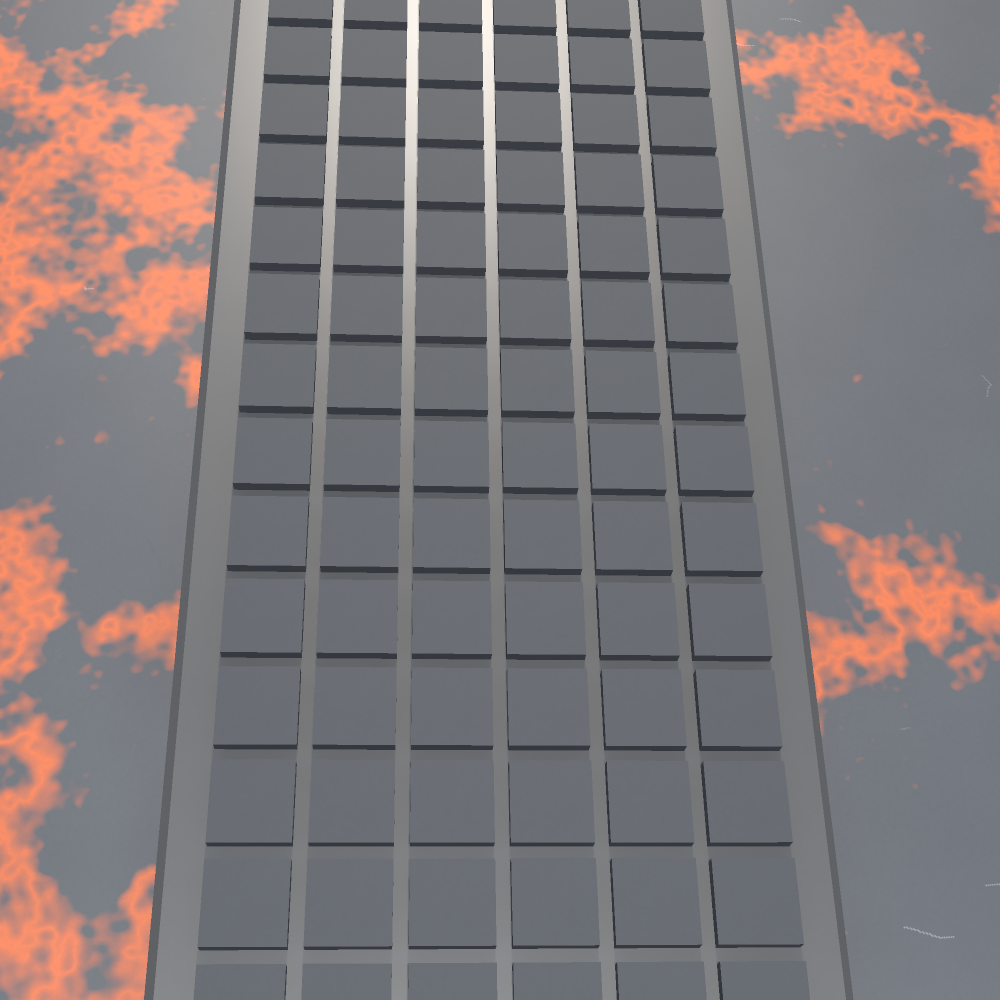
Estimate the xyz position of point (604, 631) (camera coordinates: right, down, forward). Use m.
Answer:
(0.021, 0.027, 0.301)

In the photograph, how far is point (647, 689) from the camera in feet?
0.971

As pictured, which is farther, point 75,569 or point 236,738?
point 75,569

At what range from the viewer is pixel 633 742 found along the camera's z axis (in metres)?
0.291

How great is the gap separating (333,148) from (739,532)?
137 millimetres

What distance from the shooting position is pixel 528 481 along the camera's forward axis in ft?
1.037

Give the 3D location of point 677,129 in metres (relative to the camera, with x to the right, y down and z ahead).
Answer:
(0.044, -0.091, 0.365)

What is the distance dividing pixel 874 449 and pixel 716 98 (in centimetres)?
9.9

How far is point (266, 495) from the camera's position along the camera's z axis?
1.030ft

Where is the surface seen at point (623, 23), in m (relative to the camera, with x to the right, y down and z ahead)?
(0.032, -0.122, 0.380)

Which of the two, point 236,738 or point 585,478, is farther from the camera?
point 585,478

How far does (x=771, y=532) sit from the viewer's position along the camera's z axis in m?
0.318

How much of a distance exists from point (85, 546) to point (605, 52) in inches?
6.99

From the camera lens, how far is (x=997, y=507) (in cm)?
34.0

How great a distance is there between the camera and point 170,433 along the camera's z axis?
0.336 m

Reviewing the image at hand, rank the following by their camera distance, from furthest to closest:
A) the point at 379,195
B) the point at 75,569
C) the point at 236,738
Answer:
the point at 379,195 → the point at 75,569 → the point at 236,738

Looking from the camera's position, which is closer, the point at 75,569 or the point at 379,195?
the point at 75,569

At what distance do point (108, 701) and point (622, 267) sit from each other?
5.90 inches

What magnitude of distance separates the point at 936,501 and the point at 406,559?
0.124 meters

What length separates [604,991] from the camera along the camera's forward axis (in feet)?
0.890

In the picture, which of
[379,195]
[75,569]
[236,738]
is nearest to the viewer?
[236,738]

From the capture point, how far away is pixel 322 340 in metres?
0.333

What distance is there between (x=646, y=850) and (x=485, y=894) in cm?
3.3
